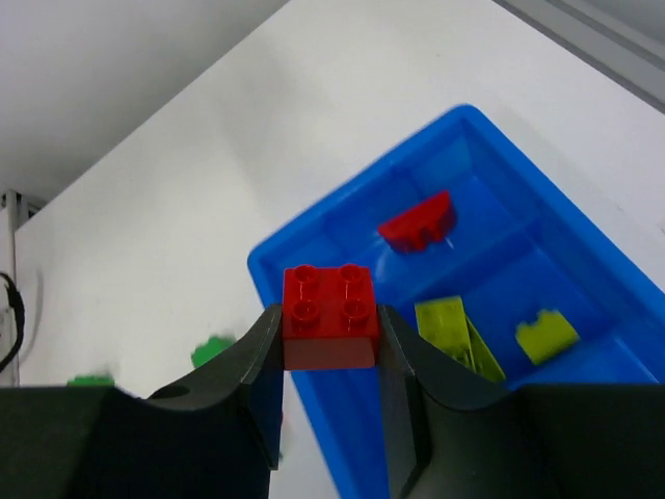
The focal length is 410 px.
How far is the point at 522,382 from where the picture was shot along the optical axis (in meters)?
0.25

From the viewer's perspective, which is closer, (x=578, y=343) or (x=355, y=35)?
(x=578, y=343)

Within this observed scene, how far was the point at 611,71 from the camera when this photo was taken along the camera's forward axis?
1.122 feet

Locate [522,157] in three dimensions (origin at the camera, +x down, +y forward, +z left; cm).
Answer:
(-6.0, 25.1, -11.2)

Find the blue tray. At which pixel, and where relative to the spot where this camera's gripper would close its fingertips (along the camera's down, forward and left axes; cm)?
(318, 422), offset (7.8, 9.4, 1.0)

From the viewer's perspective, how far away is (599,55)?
1.151 ft

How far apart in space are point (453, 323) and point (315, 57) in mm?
376

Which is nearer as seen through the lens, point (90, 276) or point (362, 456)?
point (362, 456)

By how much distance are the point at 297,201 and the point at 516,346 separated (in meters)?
0.25

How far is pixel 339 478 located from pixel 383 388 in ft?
0.45

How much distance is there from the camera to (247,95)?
51.9 centimetres

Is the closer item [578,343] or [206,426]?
[206,426]

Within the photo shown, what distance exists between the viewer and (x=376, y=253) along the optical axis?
35.8 centimetres

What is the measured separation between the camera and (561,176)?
12.72 inches

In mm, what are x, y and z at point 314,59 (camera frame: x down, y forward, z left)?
(-235, 492, 31)

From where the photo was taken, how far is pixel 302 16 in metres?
0.53

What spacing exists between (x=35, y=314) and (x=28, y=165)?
0.29m

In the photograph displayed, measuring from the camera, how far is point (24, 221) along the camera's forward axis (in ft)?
2.15
